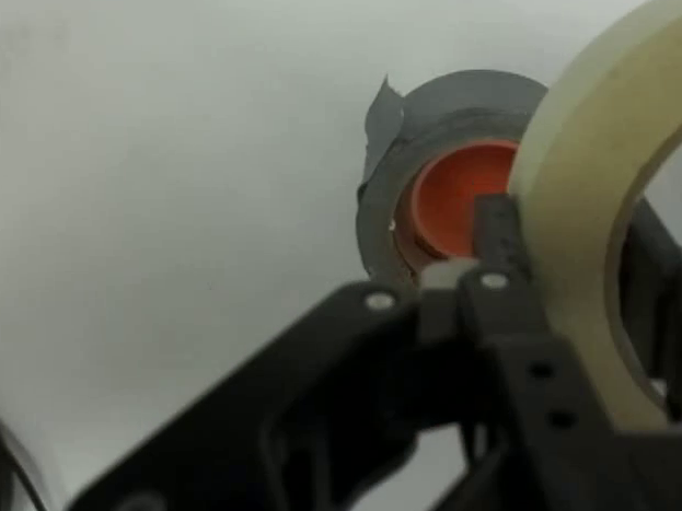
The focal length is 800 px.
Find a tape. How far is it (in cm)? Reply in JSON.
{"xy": [474, 106], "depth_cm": 29.8}
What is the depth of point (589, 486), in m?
0.077
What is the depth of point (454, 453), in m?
0.410
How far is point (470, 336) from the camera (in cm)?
11.5
